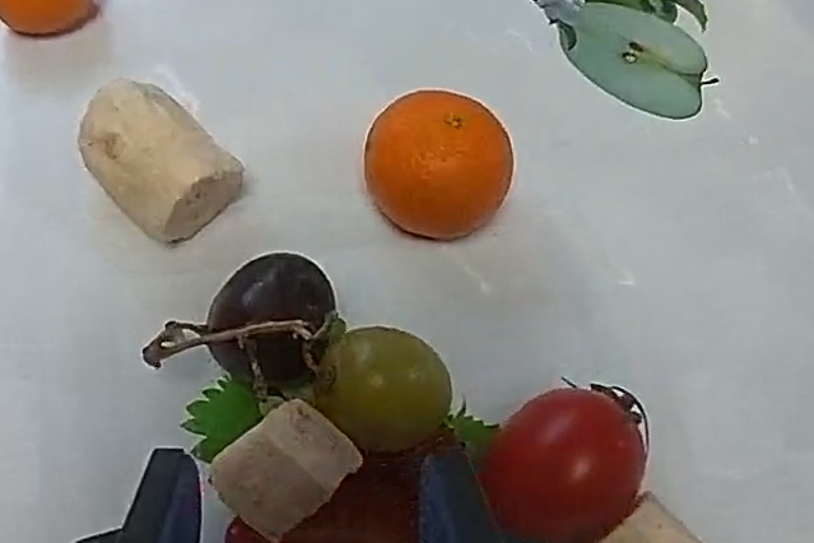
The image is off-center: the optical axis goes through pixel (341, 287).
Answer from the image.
Input: Assuming the axes x right, y down, z forward, what is the location of the green grape in centimeters relative to the camera?
Output: (1.6, 2.3, 15.1)
Input: Using a camera-centered coordinate system with x right, y down, z forward, where is the dark plum, in centimeters?
Output: (-0.6, 0.8, 15.6)
Input: how far is the small beige chunk from the camera along each axis (x right, y down, z forward)? give three numbers in centimeters.
Output: (-0.3, 3.5, 13.9)
